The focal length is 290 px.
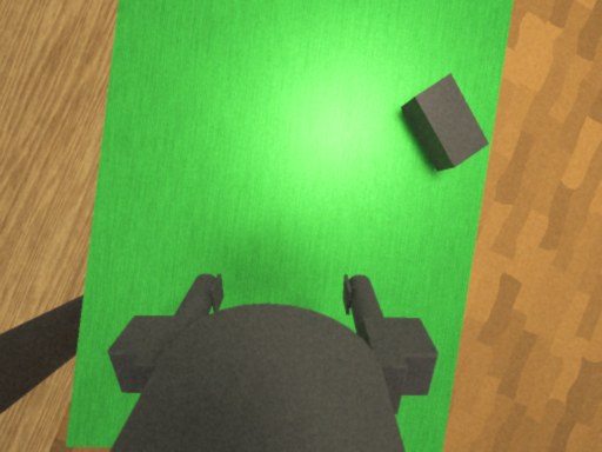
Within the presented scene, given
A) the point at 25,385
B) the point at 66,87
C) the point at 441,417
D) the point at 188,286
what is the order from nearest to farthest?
1. the point at 188,286
2. the point at 441,417
3. the point at 25,385
4. the point at 66,87

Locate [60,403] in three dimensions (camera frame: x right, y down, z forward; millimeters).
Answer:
(-636, 468, 774)

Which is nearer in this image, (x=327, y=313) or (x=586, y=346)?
(x=327, y=313)

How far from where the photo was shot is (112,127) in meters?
0.189

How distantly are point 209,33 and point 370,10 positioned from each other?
0.115m

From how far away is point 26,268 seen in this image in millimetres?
747

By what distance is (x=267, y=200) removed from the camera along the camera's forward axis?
0.675 feet

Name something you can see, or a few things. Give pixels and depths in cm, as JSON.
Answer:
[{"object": "block", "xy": [445, 124], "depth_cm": 20.0}]

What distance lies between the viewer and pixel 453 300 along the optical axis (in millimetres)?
230

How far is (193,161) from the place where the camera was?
197 millimetres

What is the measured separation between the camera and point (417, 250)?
0.224 metres

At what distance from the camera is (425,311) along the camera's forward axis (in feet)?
0.745

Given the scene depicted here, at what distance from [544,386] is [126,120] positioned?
38.3 cm

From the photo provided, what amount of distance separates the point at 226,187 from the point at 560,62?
11.04 inches

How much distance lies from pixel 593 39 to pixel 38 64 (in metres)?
1.047

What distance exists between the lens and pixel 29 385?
1.273 ft

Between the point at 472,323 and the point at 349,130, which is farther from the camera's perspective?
the point at 472,323

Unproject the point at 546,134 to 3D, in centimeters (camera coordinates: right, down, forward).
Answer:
(19.7, -7.3, 23.5)
